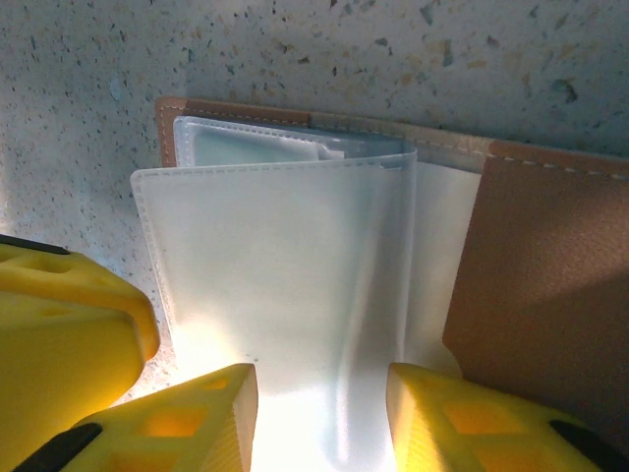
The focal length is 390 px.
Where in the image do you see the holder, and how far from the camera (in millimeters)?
(550, 285), 68 millimeters

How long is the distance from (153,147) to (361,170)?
9.0cm

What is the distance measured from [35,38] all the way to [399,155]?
0.585 feet

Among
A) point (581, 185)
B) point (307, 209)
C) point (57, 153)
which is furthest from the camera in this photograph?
point (57, 153)

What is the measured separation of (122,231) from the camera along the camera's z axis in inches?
6.76

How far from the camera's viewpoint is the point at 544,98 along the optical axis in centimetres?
6.7

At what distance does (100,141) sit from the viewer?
160mm

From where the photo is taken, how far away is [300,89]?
0.096 metres

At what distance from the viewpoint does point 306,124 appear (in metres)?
0.096

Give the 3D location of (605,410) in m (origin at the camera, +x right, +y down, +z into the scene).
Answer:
(0.052, 0.030, 0.068)

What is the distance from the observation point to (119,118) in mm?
146

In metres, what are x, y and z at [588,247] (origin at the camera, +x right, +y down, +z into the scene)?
(0.045, 0.001, 0.063)

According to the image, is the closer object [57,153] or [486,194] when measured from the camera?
[486,194]

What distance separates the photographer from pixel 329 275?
9.7cm

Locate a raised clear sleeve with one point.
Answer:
(285, 295)

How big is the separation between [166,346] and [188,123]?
4.45 inches

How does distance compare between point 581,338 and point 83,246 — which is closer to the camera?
point 581,338

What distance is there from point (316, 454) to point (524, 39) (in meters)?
0.123

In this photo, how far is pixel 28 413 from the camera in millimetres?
64
